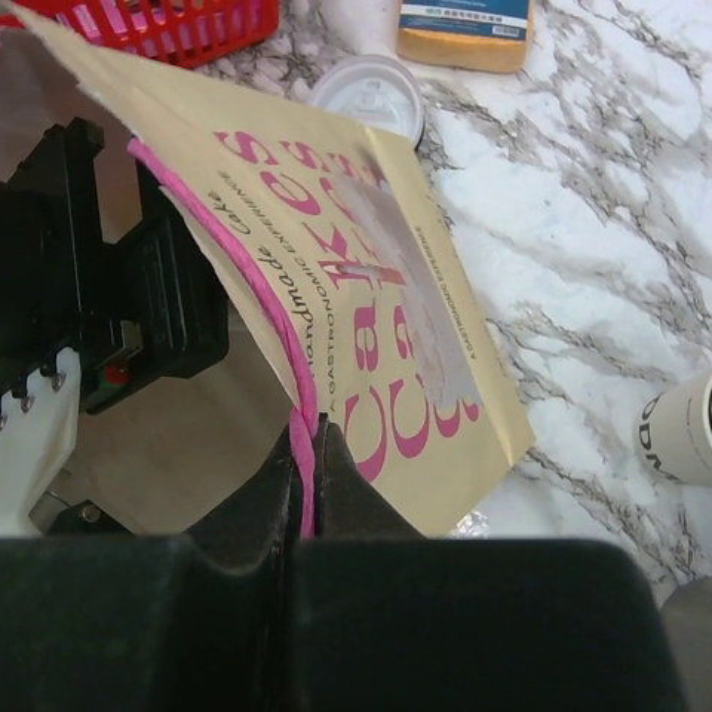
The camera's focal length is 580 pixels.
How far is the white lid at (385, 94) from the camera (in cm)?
45.5
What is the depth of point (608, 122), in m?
0.474
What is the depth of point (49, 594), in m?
0.032
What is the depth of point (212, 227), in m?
0.140
